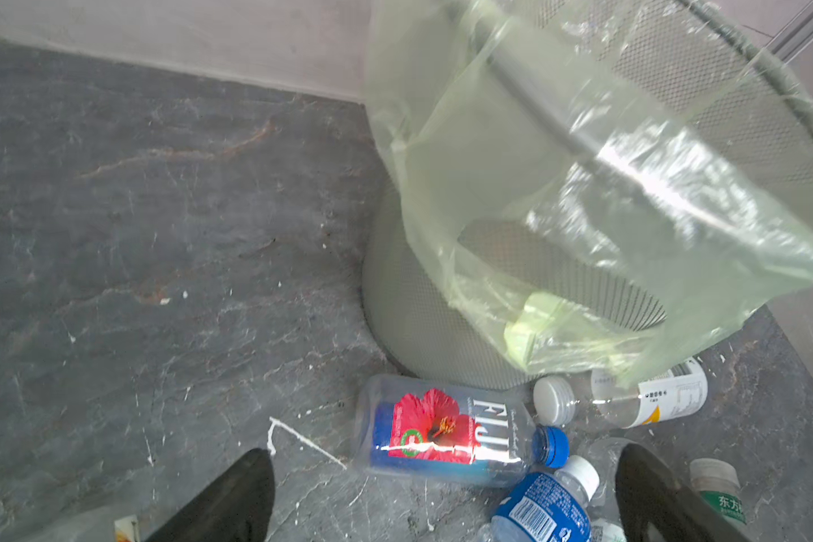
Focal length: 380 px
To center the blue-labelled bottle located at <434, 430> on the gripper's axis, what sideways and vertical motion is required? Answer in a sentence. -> The in-plane displacement from the gripper axis to the blue-labelled bottle located at <434, 430> amounts to 0.3 inches left and 5.3 inches down.
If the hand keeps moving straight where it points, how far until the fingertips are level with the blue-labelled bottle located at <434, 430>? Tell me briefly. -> Approx. 5.0 inches.
